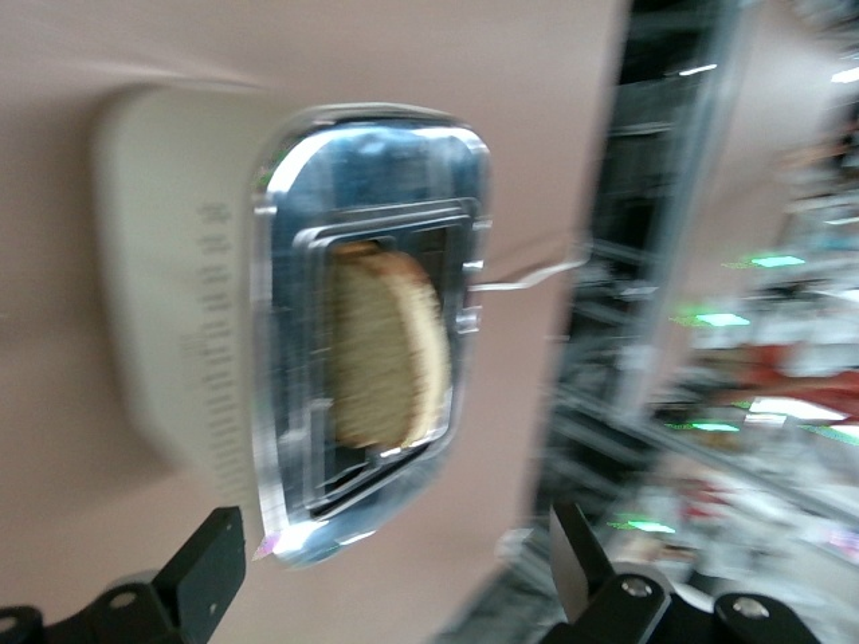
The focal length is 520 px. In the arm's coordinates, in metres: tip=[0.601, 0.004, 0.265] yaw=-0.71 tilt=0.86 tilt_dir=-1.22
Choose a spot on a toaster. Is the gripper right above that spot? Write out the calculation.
Toaster: pixel (173, 309)
Where the gripper would land: (222, 372)
Offset right in the image ≈ 0.001 m
Offset up in the image ≈ 0.016 m
Image right, in the arm's axes = (cos(yaw), sin(yaw)) = (cos(-0.71), sin(-0.71)) = (0.758, -0.652)
Image up, in the arm's axes = (-sin(yaw), cos(yaw)) = (0.652, 0.758)
Move = offset right × image right + offset up × image up = 0.001 × (0.758, -0.652) + 0.016 × (0.652, 0.758) = (0.011, 0.011) m
Goal = tip + move = (0.601, 0.004) + (0.011, 0.011) = (0.612, 0.015) m
Distance to move = √(0.011² + 0.011²) = 0.016 m
Lined up (within 0.02 m)? 0.016 < 0.02, so yes
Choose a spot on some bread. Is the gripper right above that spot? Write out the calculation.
Bread: pixel (388, 345)
Where the gripper would land: (222, 372)
Offset right in the image ≈ 0.059 m
Offset up in the image ≈ 0.008 m
Image right, in the arm's axes = (cos(yaw), sin(yaw)) = (cos(-0.71), sin(-0.71)) = (0.758, -0.652)
Image up, in the arm's axes = (-sin(yaw), cos(yaw)) = (0.652, 0.758)
Move = offset right × image right + offset up × image up = 0.059 × (0.758, -0.652) + 0.008 × (0.652, 0.758) = (0.050, -0.032) m
Goal = tip + move = (0.601, 0.004) + (0.050, -0.032) = (0.651, -0.028) m
Distance to move = √(0.050² + (-0.032)²) = 0.059 m
Lined up (within 0.02 m)? 0.059 ≥ 0.02, so no
